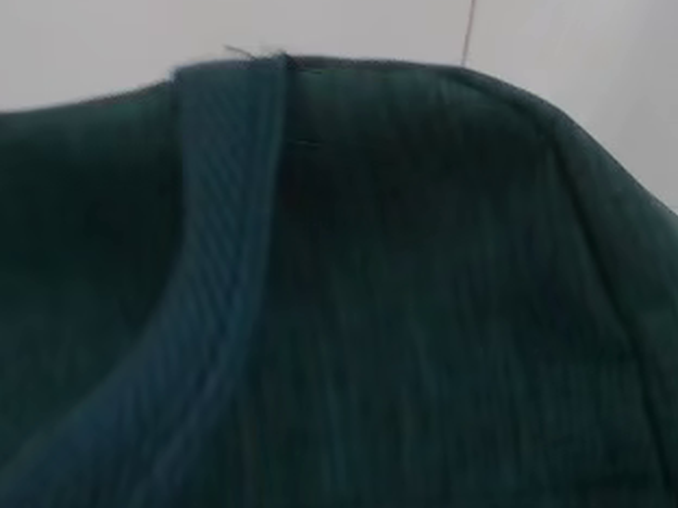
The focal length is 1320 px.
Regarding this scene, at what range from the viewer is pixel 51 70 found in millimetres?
549

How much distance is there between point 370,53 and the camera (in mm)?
697

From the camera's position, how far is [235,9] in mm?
620

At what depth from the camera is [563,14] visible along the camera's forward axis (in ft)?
2.714

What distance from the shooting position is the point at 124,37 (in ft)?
1.884

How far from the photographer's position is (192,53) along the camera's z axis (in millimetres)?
604

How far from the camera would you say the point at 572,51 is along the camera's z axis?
0.841 m
